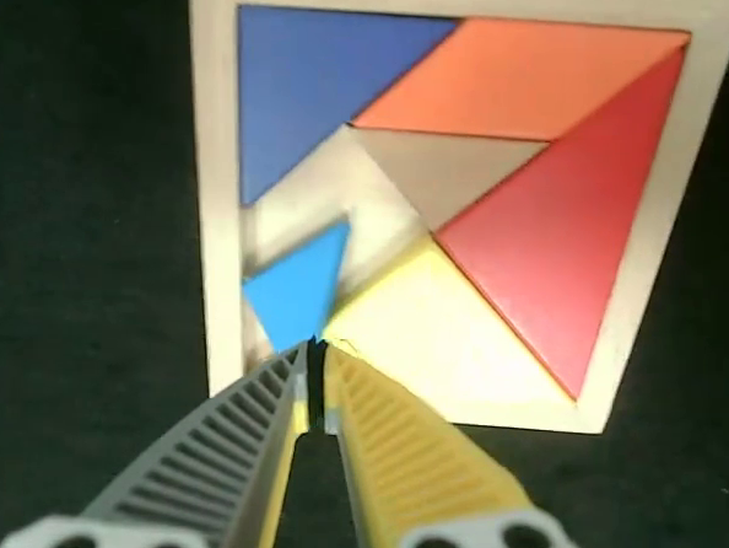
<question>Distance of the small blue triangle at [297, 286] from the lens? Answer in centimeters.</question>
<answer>15.4 centimeters</answer>
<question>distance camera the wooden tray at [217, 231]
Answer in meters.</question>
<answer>0.149 meters</answer>
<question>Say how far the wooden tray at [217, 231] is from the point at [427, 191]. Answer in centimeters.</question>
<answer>5.7 centimeters</answer>
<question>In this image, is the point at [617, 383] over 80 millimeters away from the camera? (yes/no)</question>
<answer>yes</answer>
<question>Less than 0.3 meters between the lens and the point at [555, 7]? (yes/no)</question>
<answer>yes</answer>
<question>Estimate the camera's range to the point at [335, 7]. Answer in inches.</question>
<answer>5.0 inches</answer>
